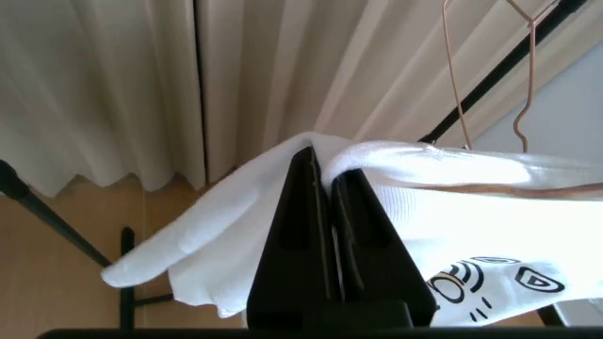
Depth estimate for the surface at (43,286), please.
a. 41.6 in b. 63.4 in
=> a.
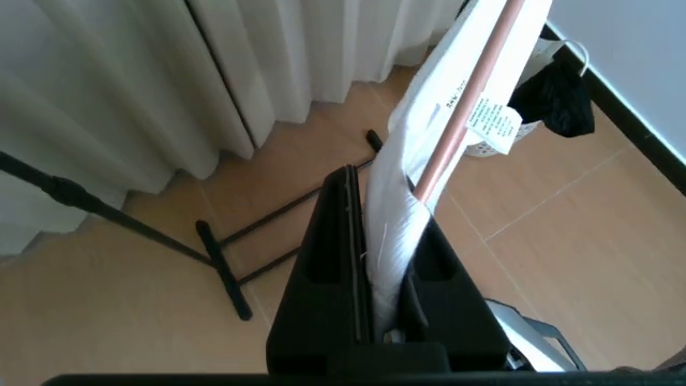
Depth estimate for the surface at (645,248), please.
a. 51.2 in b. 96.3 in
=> a.
